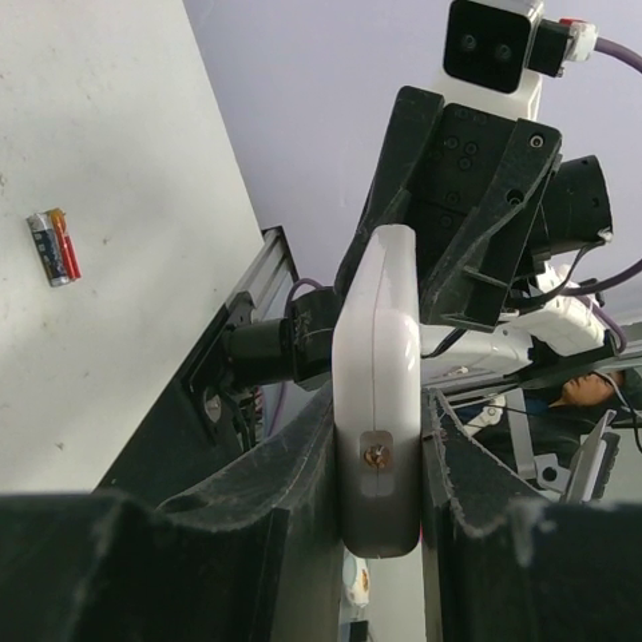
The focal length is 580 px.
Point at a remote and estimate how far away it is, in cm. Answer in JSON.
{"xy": [375, 348], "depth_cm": 10.6}
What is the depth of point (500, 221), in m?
0.26
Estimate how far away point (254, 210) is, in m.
0.81
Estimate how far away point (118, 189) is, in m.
0.43
